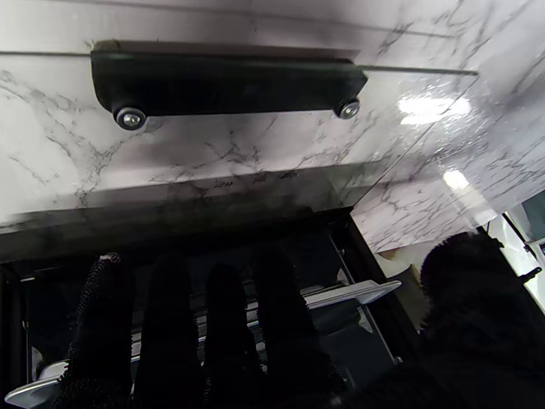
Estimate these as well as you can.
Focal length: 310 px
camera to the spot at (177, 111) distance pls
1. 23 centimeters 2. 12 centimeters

2.

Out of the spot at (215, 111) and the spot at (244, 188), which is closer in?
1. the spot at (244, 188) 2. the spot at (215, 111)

2.

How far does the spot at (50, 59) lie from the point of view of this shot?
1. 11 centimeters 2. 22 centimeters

1.

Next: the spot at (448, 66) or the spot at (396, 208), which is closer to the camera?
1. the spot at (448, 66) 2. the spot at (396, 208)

1.

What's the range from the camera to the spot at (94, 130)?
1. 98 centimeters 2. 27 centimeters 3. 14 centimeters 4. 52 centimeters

3.

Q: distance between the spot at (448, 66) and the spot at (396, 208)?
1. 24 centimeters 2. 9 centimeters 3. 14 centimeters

1.

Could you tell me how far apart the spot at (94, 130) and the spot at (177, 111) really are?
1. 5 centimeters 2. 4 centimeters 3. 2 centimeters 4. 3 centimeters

1.

